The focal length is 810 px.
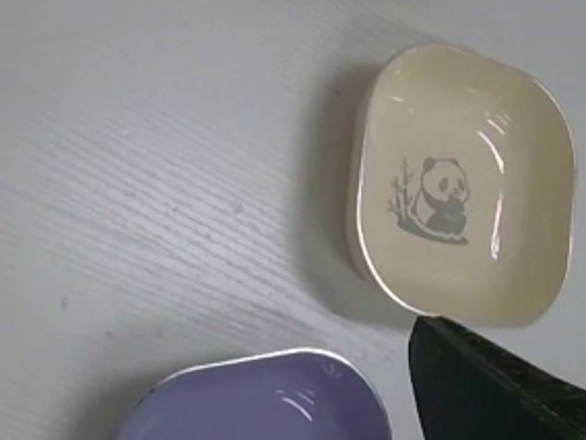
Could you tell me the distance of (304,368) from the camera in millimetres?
392

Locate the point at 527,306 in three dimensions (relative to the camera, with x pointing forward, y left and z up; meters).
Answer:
(0.461, -0.128, -0.048)

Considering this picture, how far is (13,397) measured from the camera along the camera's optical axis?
1.103 feet

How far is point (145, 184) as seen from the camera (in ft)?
1.243

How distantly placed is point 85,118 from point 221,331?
0.120 m

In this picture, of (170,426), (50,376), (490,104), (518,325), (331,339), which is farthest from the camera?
(490,104)

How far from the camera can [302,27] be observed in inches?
17.10

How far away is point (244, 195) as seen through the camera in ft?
1.329

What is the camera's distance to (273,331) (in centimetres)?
40.4

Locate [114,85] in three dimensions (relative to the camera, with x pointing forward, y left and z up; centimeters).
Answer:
(37.7, 8.5, 6.3)

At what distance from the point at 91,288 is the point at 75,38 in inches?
4.59

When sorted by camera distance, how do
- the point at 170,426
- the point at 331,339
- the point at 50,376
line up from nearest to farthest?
the point at 50,376, the point at 170,426, the point at 331,339

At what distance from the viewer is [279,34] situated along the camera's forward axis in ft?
1.401

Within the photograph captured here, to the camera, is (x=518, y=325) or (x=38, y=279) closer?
(x=38, y=279)

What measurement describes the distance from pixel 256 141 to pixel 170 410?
0.140 meters

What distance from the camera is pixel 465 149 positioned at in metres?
0.481

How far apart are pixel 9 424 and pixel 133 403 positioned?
0.057 meters

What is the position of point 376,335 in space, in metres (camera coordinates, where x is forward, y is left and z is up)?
(0.435, -0.043, -0.062)

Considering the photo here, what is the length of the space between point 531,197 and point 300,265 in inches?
6.07

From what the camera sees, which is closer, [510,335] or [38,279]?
[38,279]

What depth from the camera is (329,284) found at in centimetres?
42.4

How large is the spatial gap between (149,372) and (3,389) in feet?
0.222
